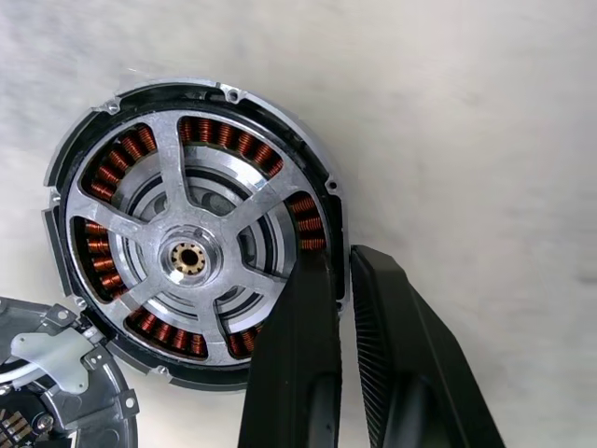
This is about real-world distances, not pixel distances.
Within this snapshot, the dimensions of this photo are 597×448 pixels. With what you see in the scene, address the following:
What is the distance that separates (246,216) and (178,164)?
0.072ft

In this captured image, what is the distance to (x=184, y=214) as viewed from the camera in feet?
0.320

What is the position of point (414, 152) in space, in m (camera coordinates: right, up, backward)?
(0.039, 0.026, -0.119)

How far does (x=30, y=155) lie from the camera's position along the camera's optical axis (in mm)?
153

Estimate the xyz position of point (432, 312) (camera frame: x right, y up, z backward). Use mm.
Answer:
(26, -16, -71)

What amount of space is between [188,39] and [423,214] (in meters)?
0.100

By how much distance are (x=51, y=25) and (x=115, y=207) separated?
0.084 metres

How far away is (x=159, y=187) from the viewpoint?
0.336 feet

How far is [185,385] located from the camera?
0.389ft

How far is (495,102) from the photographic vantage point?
0.354 ft

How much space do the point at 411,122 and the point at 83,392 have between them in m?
0.132

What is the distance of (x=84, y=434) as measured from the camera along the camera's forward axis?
0.112 m

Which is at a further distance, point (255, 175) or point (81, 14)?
point (81, 14)

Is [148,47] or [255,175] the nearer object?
[255,175]

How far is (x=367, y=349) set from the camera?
0.074 metres

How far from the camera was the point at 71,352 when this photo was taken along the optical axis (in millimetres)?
106

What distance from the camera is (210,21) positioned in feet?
0.382

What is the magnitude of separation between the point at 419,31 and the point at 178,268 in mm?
98

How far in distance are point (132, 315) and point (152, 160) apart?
0.052 m

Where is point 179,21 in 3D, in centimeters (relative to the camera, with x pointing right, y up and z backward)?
(-3.9, 7.0, -12.0)
